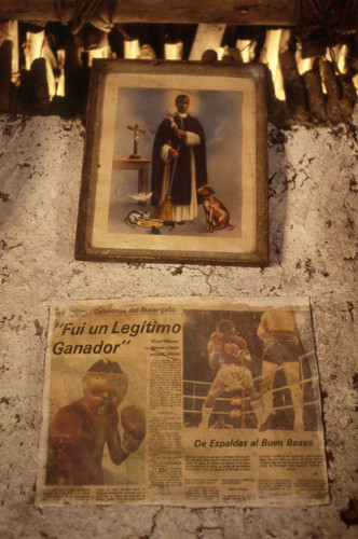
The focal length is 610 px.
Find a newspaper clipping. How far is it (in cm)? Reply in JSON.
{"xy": [182, 403], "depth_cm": 71.3}
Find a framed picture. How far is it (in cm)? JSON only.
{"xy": [175, 164], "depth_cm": 78.5}
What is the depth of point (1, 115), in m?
0.808
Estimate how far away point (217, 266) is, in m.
0.761
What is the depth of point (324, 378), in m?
0.727
